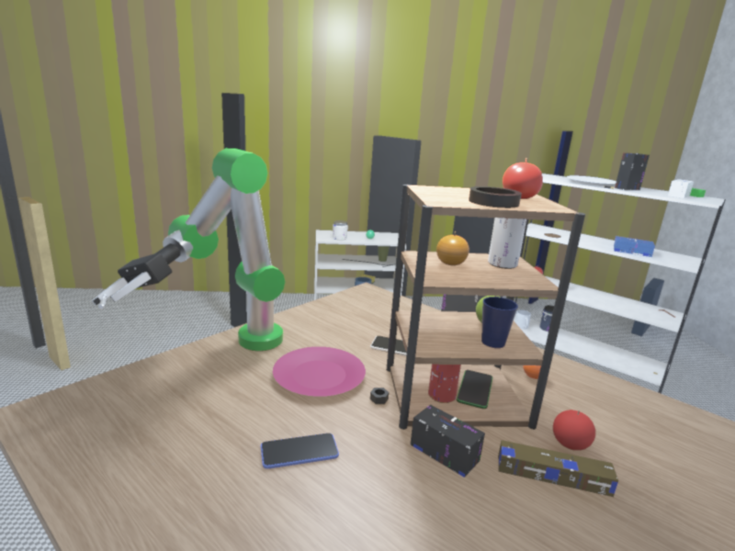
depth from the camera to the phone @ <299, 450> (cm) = 90.5
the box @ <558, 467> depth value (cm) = 86.3
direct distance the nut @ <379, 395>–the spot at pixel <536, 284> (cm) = 42.7
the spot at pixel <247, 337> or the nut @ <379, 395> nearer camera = nut @ <379, 395>
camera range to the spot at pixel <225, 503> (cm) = 78.6
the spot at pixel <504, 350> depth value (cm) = 100.2
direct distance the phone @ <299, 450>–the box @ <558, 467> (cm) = 48.9
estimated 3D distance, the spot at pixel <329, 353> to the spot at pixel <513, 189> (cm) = 63.5
